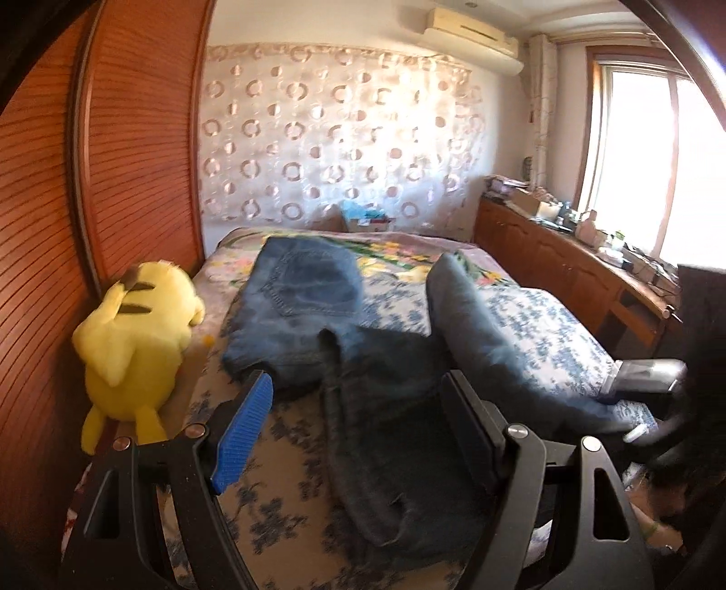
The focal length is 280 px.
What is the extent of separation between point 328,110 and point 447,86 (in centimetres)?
93.4

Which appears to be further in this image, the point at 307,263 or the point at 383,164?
the point at 383,164

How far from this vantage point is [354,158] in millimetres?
1805

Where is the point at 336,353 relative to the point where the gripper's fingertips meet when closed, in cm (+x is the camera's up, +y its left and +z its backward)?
(-0.9, 1.7, -12.7)

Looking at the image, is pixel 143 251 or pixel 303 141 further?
pixel 303 141

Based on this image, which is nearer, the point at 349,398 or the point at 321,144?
the point at 349,398

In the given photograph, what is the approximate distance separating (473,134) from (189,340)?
2.295m

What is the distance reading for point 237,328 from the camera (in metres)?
0.291

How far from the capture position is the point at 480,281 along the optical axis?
1.173 m

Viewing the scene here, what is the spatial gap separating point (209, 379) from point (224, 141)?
194.7cm

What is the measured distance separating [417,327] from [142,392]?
1.618 ft

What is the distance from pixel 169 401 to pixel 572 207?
2405mm

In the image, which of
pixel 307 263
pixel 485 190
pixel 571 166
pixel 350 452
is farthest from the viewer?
pixel 485 190

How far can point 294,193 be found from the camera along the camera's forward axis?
1867 millimetres

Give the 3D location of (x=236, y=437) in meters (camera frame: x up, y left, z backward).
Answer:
(-0.042, 0.038, -0.077)

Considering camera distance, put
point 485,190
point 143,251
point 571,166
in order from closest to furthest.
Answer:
point 143,251
point 571,166
point 485,190

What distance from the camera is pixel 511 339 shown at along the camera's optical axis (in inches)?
15.30

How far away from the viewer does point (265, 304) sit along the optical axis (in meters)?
0.339

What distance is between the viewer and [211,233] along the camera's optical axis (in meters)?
1.904

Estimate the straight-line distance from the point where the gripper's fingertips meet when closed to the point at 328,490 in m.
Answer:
0.134

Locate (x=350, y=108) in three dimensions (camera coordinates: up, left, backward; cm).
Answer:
(138.1, 3.8, -160.3)

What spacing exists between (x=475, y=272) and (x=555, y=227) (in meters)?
0.869

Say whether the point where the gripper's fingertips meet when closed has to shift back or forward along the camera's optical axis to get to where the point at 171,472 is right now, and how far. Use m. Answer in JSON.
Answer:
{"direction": "back", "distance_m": 0.078}

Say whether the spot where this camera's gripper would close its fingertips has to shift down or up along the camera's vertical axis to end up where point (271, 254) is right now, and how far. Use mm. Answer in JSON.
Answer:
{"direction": "up", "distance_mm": 114}

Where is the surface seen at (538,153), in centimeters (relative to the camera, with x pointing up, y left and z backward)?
(121.4, -145.0, -161.8)

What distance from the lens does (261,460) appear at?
20.8 centimetres

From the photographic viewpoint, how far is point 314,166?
1792 millimetres
